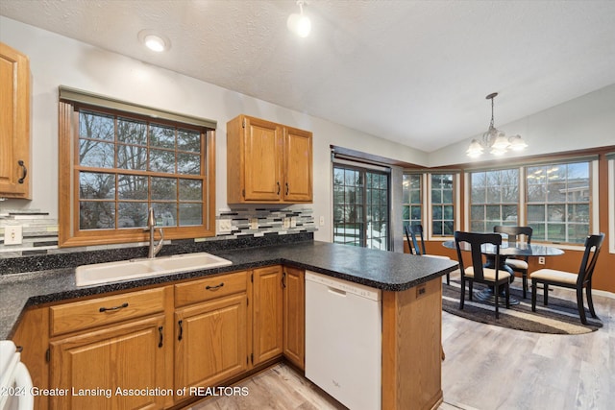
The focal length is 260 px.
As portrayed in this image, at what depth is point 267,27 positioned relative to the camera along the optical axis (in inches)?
71.2

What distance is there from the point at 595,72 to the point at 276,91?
3.78m

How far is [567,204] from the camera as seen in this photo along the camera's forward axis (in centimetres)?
407

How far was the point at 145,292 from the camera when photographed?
57.7 inches

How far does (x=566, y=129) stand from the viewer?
3785 millimetres

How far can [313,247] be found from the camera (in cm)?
259

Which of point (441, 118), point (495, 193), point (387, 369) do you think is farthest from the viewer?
point (495, 193)

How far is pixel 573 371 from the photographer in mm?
2016

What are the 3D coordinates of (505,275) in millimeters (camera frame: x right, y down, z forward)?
(2361, 835, 3111)

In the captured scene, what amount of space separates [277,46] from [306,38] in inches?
8.9

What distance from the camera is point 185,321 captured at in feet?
5.25

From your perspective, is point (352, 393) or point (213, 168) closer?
point (352, 393)

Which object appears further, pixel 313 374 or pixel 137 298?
pixel 313 374

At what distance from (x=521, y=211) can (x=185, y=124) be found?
5276 mm

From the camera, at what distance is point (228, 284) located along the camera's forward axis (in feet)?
5.80

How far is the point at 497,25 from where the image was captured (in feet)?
6.82

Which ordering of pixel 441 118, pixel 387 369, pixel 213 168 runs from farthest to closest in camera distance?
pixel 441 118 > pixel 213 168 > pixel 387 369

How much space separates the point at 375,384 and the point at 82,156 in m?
2.38

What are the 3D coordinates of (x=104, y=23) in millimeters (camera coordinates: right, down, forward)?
(-1275, -1139, 1641)

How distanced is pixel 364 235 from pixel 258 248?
7.42 feet

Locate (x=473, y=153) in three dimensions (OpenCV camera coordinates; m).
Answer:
(2.14, -0.67, 3.37)

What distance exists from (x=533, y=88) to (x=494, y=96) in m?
0.49
